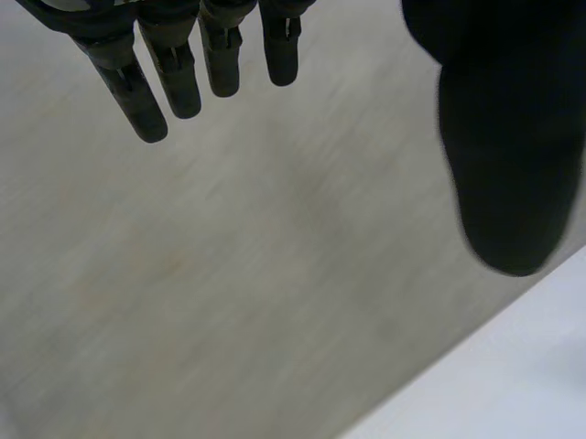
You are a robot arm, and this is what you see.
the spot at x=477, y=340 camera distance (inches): 25.9
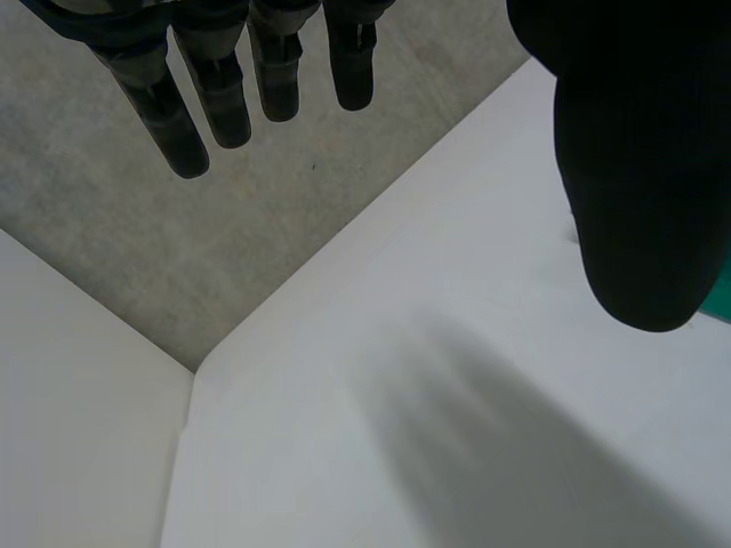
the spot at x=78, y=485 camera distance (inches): 14.9
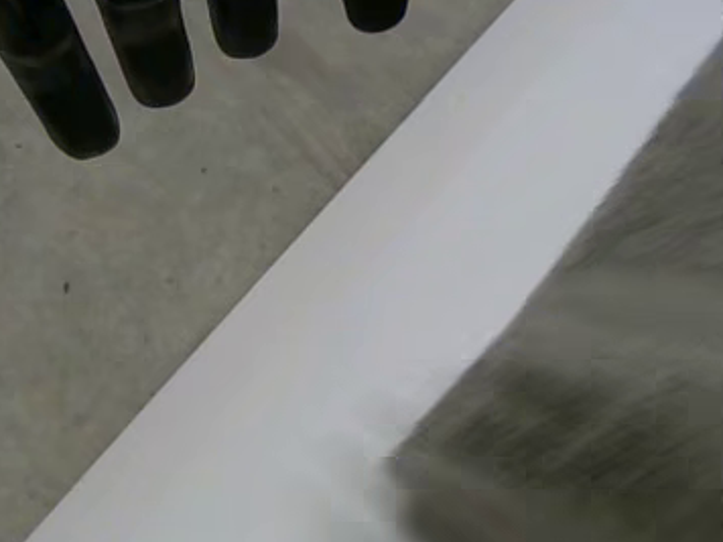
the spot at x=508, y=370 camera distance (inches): 11.9
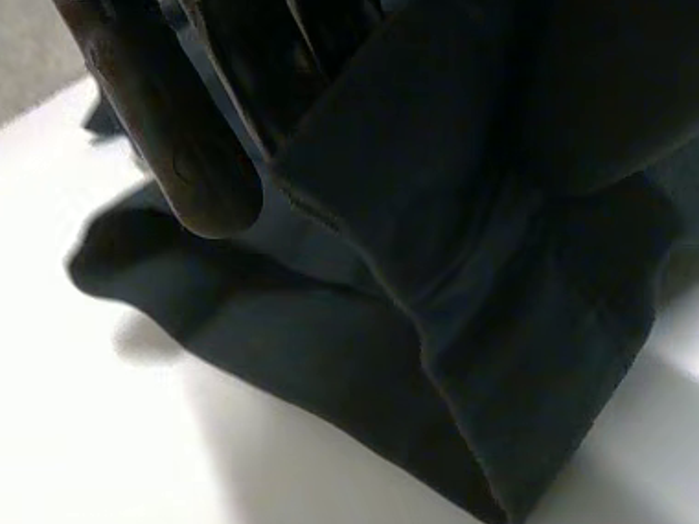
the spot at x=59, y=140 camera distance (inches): 20.8
